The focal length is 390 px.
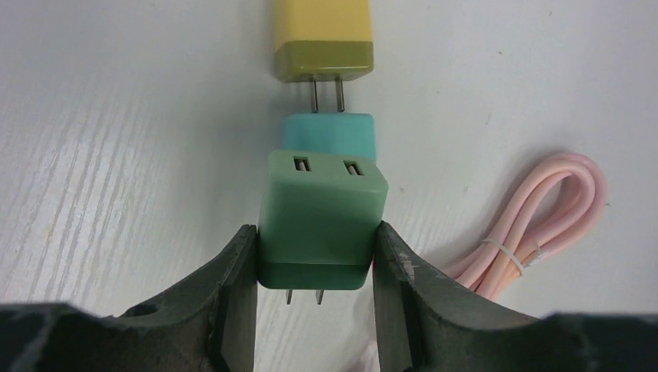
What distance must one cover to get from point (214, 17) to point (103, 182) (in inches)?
3.40

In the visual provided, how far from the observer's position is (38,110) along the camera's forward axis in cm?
15.1

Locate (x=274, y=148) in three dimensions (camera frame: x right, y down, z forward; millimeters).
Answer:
(-26, -18, 187)

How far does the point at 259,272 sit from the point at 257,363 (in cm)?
8.7

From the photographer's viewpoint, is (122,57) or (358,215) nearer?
(358,215)

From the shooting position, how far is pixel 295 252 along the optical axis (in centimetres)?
13.1

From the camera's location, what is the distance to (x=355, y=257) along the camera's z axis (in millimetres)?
136

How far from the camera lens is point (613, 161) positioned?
0.899ft

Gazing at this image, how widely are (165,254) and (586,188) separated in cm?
24.1

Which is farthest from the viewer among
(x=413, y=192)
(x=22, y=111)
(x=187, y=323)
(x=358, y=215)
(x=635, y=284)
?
(x=635, y=284)

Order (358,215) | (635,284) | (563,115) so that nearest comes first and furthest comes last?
(358,215), (563,115), (635,284)

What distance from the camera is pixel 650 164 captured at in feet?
0.948

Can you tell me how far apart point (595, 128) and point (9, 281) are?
1.109 feet

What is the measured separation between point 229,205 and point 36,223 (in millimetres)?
77

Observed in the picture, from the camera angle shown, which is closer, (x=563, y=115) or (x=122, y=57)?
(x=122, y=57)

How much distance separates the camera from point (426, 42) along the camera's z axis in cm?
21.1

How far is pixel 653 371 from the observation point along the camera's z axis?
3.2 cm

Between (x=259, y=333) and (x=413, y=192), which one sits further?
(x=413, y=192)

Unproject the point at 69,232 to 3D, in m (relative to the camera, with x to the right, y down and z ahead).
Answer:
(-0.108, 0.019, 0.160)

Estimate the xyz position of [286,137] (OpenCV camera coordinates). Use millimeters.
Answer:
(-19, -22, 171)

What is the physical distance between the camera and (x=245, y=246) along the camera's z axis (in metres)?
0.116

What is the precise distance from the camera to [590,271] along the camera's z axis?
276 millimetres

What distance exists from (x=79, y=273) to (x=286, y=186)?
108 mm
